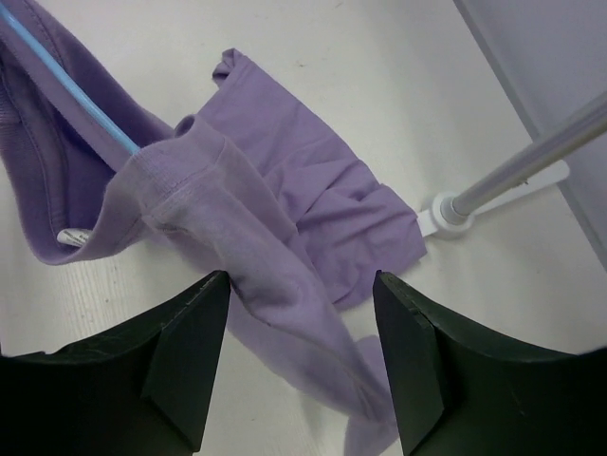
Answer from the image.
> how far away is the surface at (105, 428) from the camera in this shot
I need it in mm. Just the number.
62
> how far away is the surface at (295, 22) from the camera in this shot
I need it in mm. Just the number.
549
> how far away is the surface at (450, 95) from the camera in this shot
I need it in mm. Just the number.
541
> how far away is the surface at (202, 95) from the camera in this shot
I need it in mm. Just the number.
492
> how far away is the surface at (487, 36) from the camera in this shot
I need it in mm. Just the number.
586
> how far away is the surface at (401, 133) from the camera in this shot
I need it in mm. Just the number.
510
